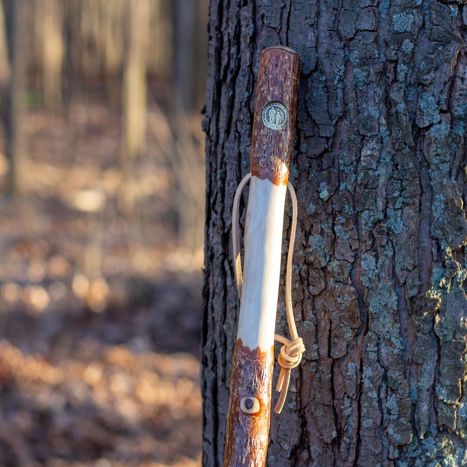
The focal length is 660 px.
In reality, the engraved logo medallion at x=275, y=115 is 0.021 meters wide.
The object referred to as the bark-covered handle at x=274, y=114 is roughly 0.104 meters long.
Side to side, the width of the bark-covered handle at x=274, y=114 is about 0.032 meters.
